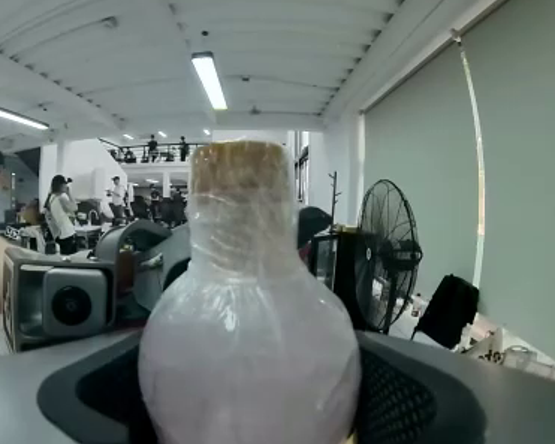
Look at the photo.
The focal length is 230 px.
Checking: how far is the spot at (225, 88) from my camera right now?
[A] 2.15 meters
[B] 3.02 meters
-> B
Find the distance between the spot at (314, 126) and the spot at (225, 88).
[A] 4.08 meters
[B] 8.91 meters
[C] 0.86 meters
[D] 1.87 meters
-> D
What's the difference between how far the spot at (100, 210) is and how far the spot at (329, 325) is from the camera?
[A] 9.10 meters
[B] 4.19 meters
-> B
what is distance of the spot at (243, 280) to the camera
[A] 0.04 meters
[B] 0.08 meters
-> B
